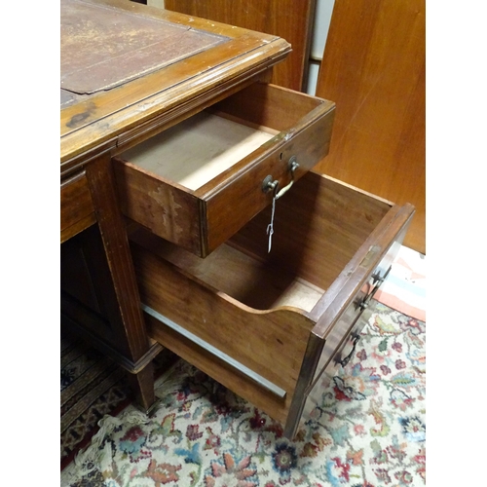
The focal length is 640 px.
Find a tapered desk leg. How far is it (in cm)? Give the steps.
Pixel: (120, 278)
Edge pixels: (98, 159), (147, 408)
Span in pixels = √((147 - 98)² + (408 - 159)²) = 254 px
Physical span ≈ 49.9 cm
Distance = focal length · physical span / span in pixels = 640 · 49.9 / 254 = 125.7 cm
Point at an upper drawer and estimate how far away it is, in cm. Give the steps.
Pixel: (223, 164)
Edge pixels: (126, 214), (334, 105)
Span in pixels = √((334 - 126)² + (214 - 105)²) = 235 px
Physical span ≈ 45.6 cm
Distance = focal length · physical span / span in pixels = 640 · 45.6 / 235 = 124.2 cm
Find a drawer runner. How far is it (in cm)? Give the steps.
Pixel: (216, 353)
Edge pixels: (141, 305), (284, 395)
Span in pixels = √((284 - 141)² + (395 - 305)²) = 169 px
Physical span ≈ 33.6 cm
Distance = focal length · physical span / span in pixels = 640 · 33.6 / 169 = 127.2 cm
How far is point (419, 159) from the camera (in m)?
1.893
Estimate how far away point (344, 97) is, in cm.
194.0
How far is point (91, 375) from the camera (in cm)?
167.3
